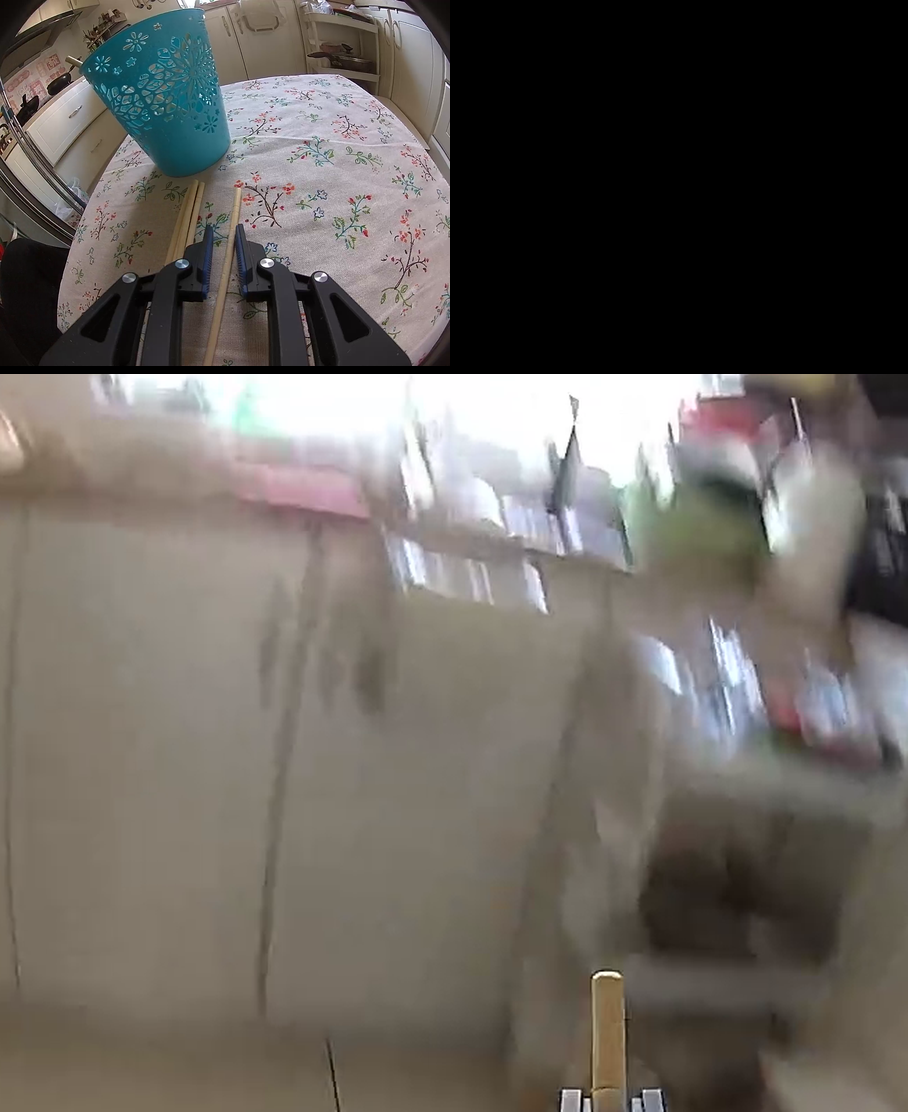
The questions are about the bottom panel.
[request] Depth comparison between the spot at 614,646 and the spot at 787,376: which is farther?
[reply] the spot at 787,376
[request] Under 200 centimetres from the camera, the spot at 24,766? Write 1 for yes and 0 for no.
[reply] 1
[request] what's the real distance the spot at 210,666 to the spot at 638,694
Report lengths in cm.
[reply] about 51.4 centimetres
[request] Estimate, in the real 3D scene, the distance from the spot at 665,633 to the spot at 787,376. Report lengths in cm.
[reply] about 58.9 centimetres
[request] Depth of the spot at 210,666 from the viewer? Report lengths in cm.
[reply] about 101.6 centimetres
[request] Find the distance between the spot at 665,633 and the camera. Report lengths in cm.
[reply] about 110.4 centimetres
[request] Let me know the depth of the spot at 638,694. Report lengths in cm.
[reply] about 99.8 centimetres
[request] How far does the camera sit from the spot at 669,636? Report lengths in cm.
[reply] about 109.1 centimetres
